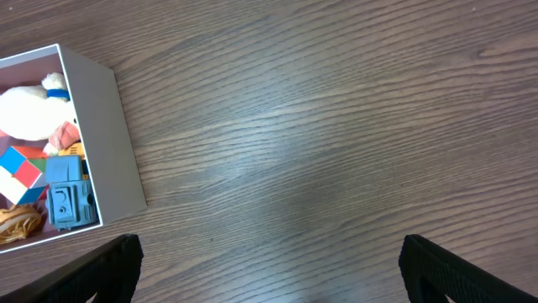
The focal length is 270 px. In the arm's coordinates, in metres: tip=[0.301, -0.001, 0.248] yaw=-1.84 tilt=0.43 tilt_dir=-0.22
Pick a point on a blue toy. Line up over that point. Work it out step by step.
Blue toy: pixel (70, 193)
Going straight down, the gripper lands at: (272, 177)
Offset right in the picture: about -0.219 m
Offset up in the picture: about -0.013 m
Picture right, in the arm's axes = (cos(yaw), sin(yaw)) = (cos(-1.84), sin(-1.84)) = (-0.266, -0.964)
Picture up, in the arm's axes = (-sin(yaw), cos(yaw)) = (0.964, -0.266)
Move = offset right * picture right + offset up * picture up = -0.219 * (-0.266, -0.964) + (-0.013) * (0.964, -0.266) = (0.046, 0.215) m
Goal = tip + move = (0.301, -0.001) + (0.046, 0.215) = (0.347, 0.214) m
Distance to move = sqrt(0.046^2 + 0.215^2) = 0.220 m
Already lined up (within 0.02 m)? 0.220 >= 0.02, so no
